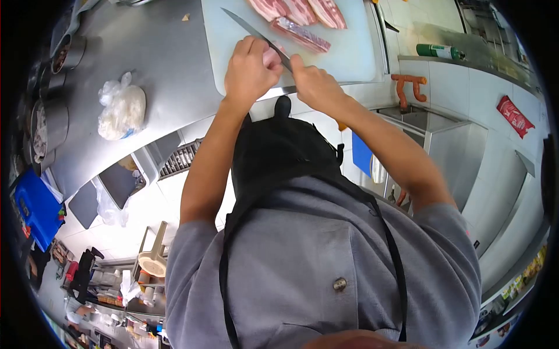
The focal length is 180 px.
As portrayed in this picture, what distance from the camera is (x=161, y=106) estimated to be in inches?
12.78

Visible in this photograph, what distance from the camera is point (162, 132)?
347 mm

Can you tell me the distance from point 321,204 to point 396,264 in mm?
117

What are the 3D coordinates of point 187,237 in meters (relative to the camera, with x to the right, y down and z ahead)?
(-0.138, 0.086, 0.223)

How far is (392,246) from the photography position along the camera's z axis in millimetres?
143

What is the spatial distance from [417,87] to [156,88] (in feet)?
5.59

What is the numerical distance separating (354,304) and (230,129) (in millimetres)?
285

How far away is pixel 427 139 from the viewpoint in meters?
0.63

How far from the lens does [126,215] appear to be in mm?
620

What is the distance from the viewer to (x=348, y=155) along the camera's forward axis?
5.065 ft

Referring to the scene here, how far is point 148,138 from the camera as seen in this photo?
34.3 cm

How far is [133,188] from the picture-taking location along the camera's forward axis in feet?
2.11

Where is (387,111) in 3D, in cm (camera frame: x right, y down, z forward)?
(94.7, -60.9, 133.8)

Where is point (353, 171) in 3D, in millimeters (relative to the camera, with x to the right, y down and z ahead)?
(675, -72, 1626)

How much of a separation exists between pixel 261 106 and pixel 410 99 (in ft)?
4.27

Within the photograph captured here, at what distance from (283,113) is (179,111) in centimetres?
93.3

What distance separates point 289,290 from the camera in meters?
0.14
